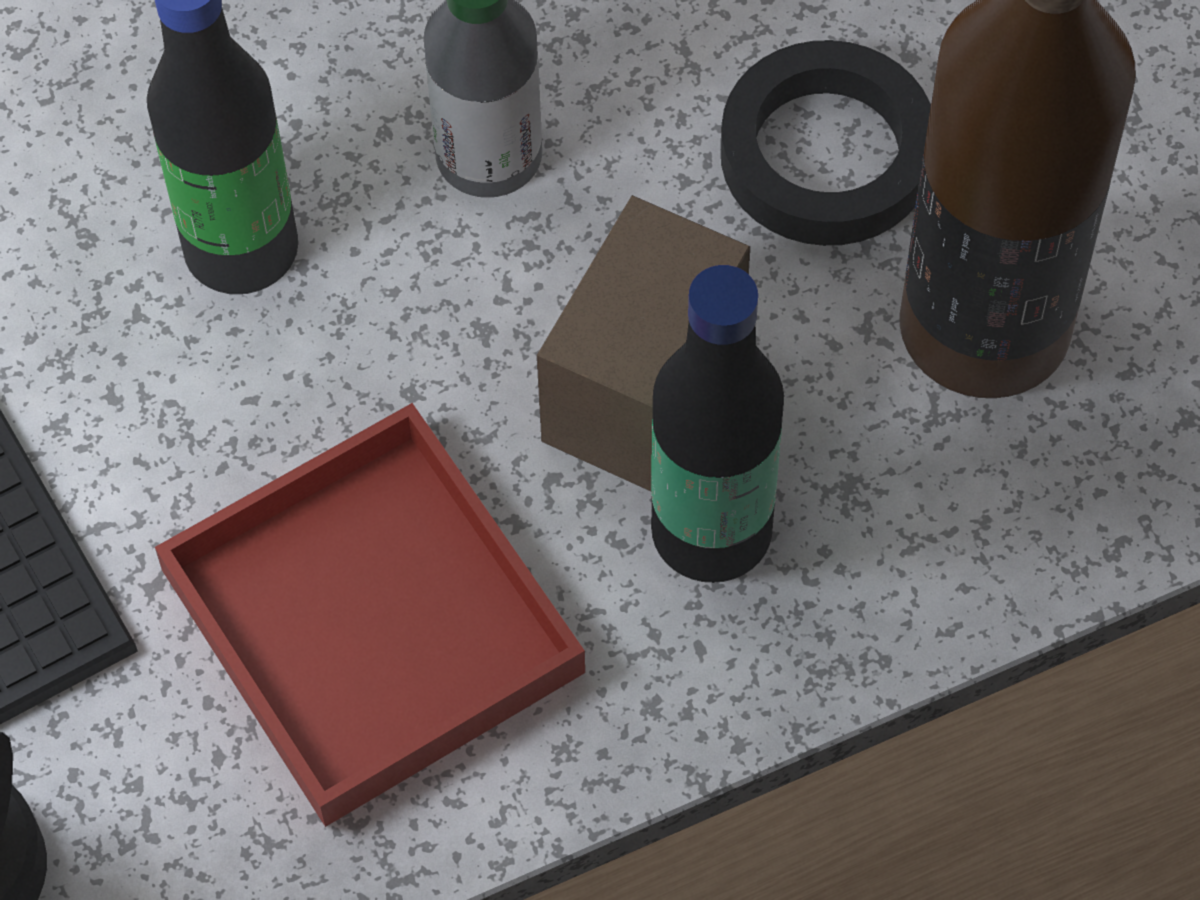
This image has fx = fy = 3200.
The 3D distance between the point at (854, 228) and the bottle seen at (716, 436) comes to 0.24 metres.
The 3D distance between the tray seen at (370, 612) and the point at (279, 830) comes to 0.12 metres.
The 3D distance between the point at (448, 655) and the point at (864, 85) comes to 0.38 metres.
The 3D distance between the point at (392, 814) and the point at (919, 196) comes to 0.38 metres.
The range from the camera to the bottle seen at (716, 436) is 1.44 metres.
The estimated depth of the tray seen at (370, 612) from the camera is 1.56 metres.
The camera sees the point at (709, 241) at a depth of 1.55 metres.
